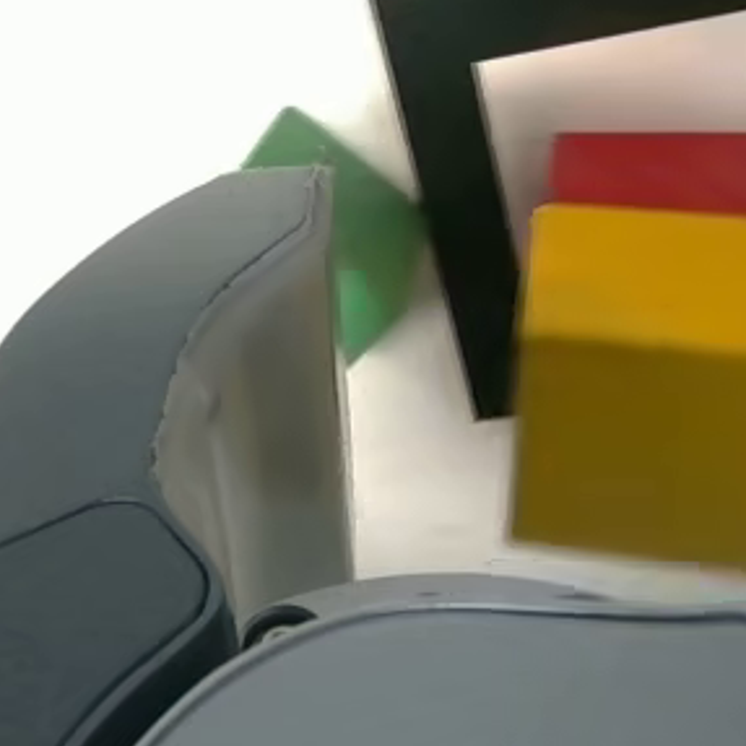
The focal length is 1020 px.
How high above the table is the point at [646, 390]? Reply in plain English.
Its height is 7.7 cm.

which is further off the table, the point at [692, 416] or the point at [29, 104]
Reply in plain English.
The point at [692, 416] is higher.

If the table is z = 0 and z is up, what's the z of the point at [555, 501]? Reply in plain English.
It's 7.7 cm up.

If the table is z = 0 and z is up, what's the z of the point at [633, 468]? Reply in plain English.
Its height is 7.7 cm.

